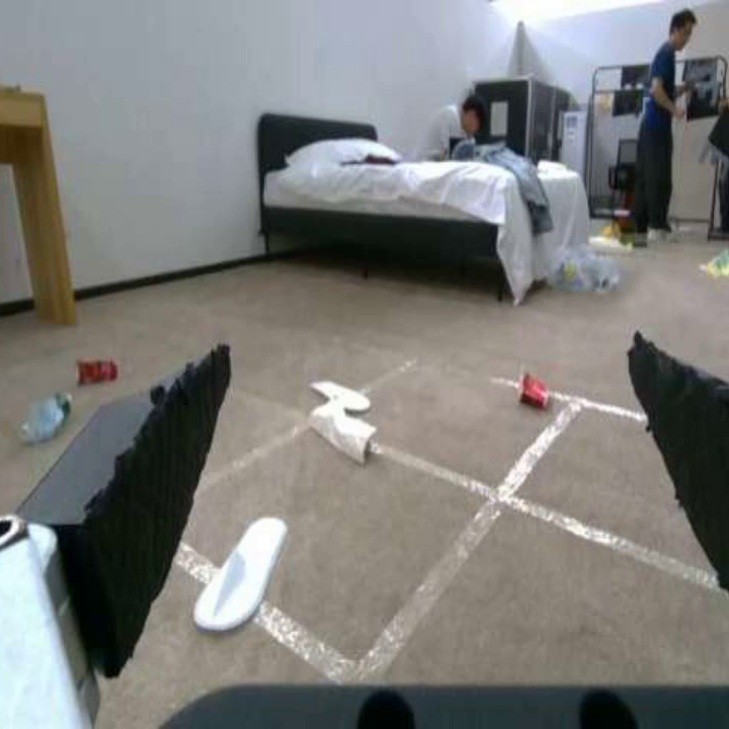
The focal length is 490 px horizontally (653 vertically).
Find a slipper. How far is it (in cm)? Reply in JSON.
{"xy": [231, 598], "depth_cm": 86.0}
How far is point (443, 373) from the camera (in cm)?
182.7
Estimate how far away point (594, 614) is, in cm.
84.4
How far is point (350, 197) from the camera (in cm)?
323.6
